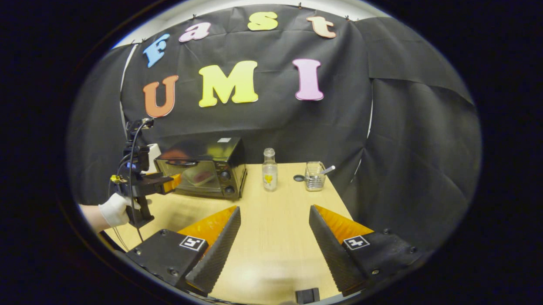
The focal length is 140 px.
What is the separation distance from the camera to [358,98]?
69.7 centimetres

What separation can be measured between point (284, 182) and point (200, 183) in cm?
35.1

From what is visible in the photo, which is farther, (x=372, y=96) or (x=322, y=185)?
(x=372, y=96)

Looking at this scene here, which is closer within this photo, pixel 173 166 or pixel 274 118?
pixel 173 166

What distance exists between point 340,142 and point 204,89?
0.922 m

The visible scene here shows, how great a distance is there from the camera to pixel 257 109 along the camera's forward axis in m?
0.749

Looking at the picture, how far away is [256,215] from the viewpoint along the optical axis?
42.0cm

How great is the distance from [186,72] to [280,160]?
88.7 centimetres

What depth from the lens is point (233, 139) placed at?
0.588 metres

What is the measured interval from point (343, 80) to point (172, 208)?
1.166 metres

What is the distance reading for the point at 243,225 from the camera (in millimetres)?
374

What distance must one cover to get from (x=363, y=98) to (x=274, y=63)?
605mm

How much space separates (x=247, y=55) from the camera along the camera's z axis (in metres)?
0.623

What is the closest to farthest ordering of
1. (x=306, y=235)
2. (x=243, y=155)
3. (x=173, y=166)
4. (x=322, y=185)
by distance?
1. (x=306, y=235)
2. (x=173, y=166)
3. (x=322, y=185)
4. (x=243, y=155)

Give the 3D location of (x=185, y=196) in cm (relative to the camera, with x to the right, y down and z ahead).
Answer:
(-37.5, 21.6, 48.9)

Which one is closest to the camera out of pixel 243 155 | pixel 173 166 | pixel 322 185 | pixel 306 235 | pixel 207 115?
pixel 306 235

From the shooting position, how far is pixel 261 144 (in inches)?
32.57

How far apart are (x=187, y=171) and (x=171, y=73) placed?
0.734 m

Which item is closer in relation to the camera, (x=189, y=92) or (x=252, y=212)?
(x=252, y=212)

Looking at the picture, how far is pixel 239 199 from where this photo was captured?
0.494 metres

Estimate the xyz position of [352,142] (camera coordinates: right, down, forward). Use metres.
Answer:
(0.544, -0.075, 0.816)

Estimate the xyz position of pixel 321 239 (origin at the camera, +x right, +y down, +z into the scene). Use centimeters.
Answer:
(4.3, 8.4, 9.1)

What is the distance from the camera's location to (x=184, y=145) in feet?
1.784
